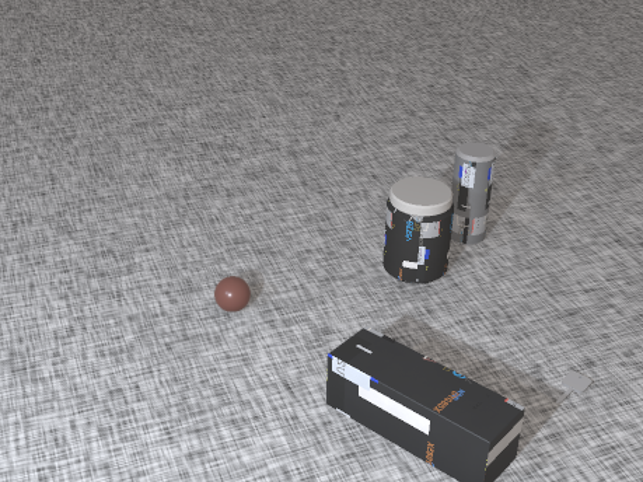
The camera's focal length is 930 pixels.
Query: Estimate depth: the ball located at (233, 293). Measure in mm. Reply in plain English.
Result: About 1094 millimetres.
Query: Estimate depth: the point at (453, 320). Measure in mm. Reply in plain English.
Result: About 1114 millimetres.
Query: Estimate depth: the can located at (471, 191). Measure in mm. Reply in plain English.
Result: About 1209 millimetres.
